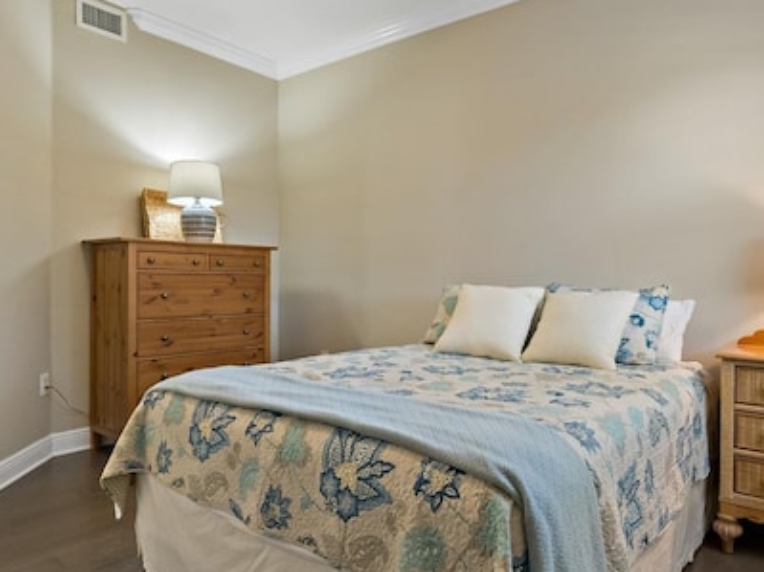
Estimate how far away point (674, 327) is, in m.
2.436
